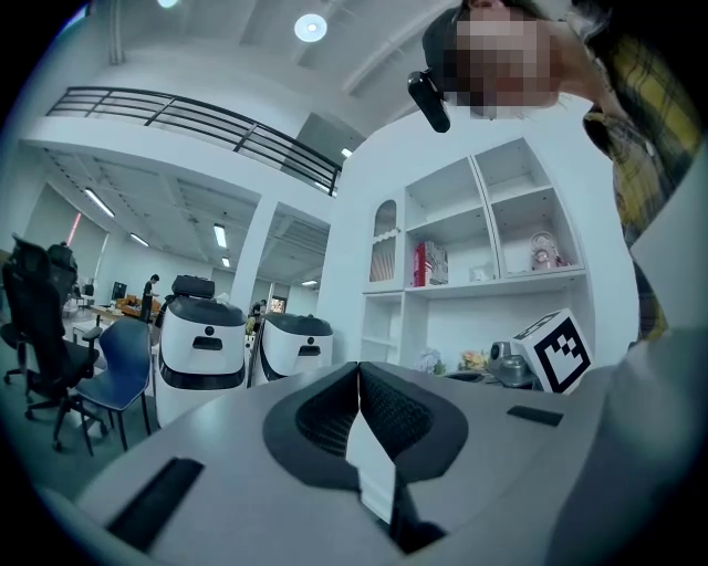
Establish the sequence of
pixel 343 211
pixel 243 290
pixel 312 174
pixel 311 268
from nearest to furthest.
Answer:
pixel 243 290 → pixel 343 211 → pixel 312 174 → pixel 311 268

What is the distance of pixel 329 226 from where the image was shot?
230.7 cm

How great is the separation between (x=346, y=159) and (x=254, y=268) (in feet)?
8.21

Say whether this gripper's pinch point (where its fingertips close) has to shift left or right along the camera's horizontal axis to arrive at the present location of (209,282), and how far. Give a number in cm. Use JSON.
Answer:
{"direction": "left", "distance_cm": 96.3}

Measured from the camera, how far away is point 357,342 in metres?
0.91

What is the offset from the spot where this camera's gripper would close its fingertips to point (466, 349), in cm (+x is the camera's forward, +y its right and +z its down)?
(54.0, 50.2, 25.9)

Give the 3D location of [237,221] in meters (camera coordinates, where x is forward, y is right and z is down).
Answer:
(2.600, -2.156, -1.109)

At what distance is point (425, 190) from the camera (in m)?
0.89

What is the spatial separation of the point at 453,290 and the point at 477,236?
348mm

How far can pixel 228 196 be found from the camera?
1981mm

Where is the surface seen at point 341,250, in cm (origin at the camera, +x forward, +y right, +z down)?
(187.7, -15.4, -36.0)

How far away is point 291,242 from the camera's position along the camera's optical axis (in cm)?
350.8

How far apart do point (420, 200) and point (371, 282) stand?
24.36 inches

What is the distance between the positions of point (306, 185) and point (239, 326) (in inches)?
79.13

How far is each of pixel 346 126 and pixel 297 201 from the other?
8.351 ft

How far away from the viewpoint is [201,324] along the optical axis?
70.3 cm

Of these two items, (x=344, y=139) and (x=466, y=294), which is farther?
(x=344, y=139)

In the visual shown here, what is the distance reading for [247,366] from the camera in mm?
1273

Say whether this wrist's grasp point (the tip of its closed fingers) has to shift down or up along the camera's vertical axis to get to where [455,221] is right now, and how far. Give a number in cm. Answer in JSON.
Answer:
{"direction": "up", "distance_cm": 32.9}

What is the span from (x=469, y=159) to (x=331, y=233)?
1831mm

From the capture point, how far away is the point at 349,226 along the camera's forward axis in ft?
6.14

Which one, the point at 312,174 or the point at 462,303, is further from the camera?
the point at 312,174

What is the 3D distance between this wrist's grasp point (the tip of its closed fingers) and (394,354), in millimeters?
959

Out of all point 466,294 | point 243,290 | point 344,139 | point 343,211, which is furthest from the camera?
point 344,139

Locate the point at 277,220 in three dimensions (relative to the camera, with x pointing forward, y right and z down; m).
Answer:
(2.679, -1.362, -1.079)

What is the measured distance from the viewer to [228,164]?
1419 millimetres

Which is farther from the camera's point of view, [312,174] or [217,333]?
[312,174]
